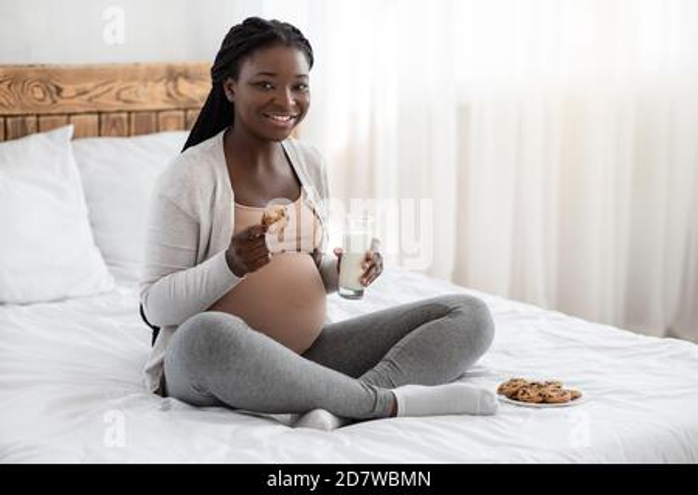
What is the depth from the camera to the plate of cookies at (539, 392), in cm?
279.0
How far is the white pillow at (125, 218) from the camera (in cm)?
394.7
